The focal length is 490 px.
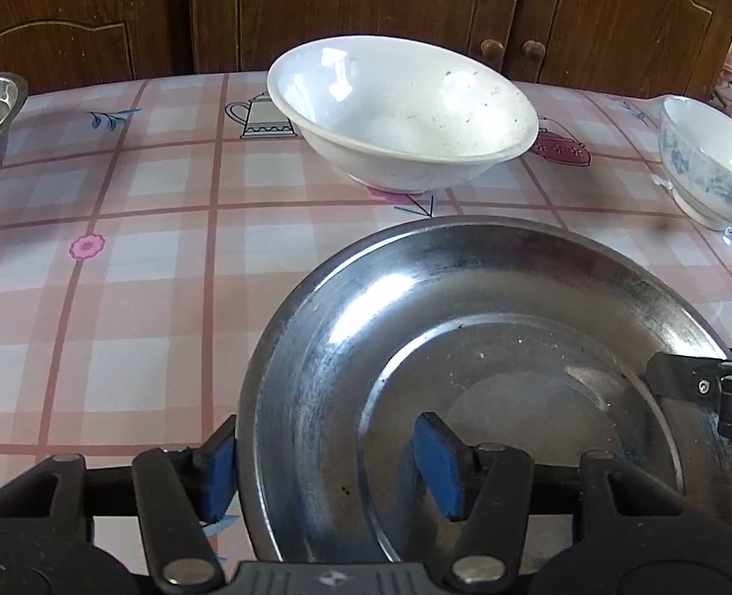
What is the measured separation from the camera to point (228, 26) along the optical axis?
472mm

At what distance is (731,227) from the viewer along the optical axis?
29.2 centimetres

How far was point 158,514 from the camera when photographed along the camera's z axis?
2.83 inches

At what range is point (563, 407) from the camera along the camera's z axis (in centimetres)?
18.2

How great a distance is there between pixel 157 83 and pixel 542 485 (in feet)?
1.260

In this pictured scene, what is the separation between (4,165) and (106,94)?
106 mm

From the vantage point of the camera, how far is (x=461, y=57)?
0.299 m

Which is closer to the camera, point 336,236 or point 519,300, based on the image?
point 519,300

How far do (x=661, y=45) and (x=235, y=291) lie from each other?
674mm

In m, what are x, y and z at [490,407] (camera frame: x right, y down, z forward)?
(0.047, 0.041, 0.178)

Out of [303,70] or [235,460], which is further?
[303,70]

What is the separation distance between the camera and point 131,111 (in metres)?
0.310

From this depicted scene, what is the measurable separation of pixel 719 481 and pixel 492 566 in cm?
15.5

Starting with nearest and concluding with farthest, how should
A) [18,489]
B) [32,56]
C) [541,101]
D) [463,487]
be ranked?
[18,489]
[463,487]
[541,101]
[32,56]

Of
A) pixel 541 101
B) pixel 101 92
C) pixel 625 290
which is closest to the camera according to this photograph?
pixel 625 290

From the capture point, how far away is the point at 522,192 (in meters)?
0.294

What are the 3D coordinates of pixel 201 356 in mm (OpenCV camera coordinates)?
(-66, 23, 188)

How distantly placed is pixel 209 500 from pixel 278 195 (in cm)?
19.1

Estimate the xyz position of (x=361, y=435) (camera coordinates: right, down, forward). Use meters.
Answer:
(-0.001, 0.047, 0.163)

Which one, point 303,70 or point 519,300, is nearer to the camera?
point 519,300

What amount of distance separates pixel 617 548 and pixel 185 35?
0.598 m

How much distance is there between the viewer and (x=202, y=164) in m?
0.273

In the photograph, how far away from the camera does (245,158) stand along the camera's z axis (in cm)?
28.1
